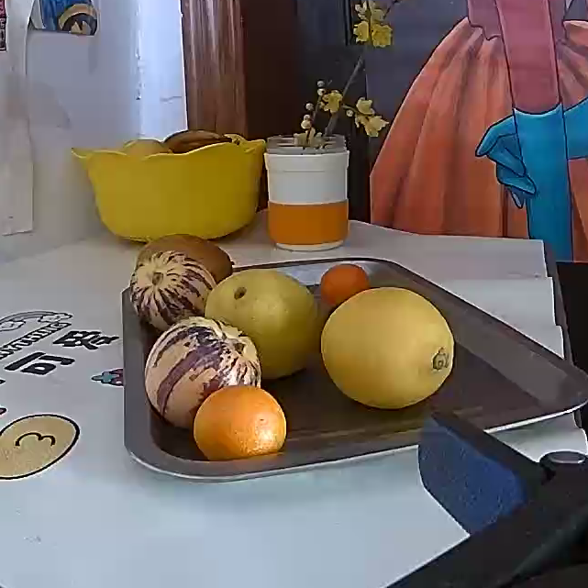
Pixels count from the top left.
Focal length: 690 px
Input: Is the big lemon too wide for a parallel gripper with a 0.11 m stroke?
Output: no
Input: Which way across the photo must the yellow pear-like fruit near <268, 319> be dragged so that it reaches the big lemon? Answer right or left.
Output: right
Input: Hey, the place where the yellow bowl near <171, 189> is: how would the big lemon near <387, 347> have to move to get there, in the camera's left/right, up/down and forward/back? Roughly is fine.
Output: left by 0.10 m, up by 0.09 m, forward by 0.35 m
Input: Quick one: is the yellow bowl near <171, 189> farther from the lens than the yellow pear-like fruit near <268, 319>, or closer?
Output: farther
Input: With respect to the image's vertical axis, is the yellow bowl near <171, 189> displaced down or up from the yellow pear-like fruit near <268, 319>?
Output: up
